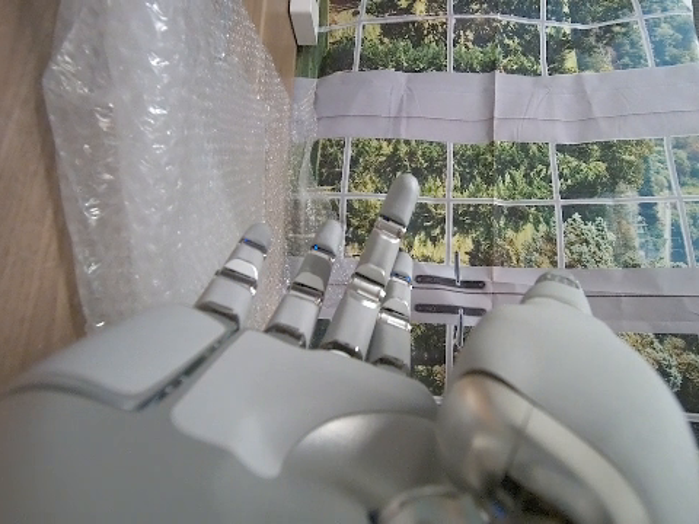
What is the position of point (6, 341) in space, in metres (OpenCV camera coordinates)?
(-0.161, 0.035, 0.174)

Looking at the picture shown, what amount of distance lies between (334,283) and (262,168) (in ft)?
0.684

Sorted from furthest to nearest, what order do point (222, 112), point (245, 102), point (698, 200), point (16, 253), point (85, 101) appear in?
1. point (698, 200)
2. point (245, 102)
3. point (222, 112)
4. point (85, 101)
5. point (16, 253)

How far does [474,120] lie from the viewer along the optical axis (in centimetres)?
62.4

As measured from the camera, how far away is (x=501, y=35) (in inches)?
26.17

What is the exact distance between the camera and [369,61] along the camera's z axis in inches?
27.68

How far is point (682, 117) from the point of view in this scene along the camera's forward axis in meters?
0.530

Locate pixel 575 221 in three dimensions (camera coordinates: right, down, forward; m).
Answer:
(0.404, -0.066, 0.534)

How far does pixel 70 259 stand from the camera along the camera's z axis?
208mm

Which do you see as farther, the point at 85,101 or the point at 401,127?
the point at 401,127

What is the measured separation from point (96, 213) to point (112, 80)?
0.217ft

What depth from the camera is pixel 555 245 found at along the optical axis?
0.534 metres

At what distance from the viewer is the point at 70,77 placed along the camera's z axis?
20.1 cm

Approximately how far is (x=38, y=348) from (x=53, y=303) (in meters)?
0.022

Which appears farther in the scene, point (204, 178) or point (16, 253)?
point (204, 178)

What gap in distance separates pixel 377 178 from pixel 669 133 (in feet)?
1.762

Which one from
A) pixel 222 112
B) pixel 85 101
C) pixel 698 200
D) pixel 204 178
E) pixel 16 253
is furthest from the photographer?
pixel 698 200

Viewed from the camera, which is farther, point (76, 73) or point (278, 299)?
point (278, 299)

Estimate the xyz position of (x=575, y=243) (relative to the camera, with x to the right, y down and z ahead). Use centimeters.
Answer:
(39.9, -3.0, 52.6)

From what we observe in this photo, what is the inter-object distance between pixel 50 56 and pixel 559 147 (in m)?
0.684

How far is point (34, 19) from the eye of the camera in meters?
0.195

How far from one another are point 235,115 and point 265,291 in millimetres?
219

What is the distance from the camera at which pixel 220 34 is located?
37.9 centimetres
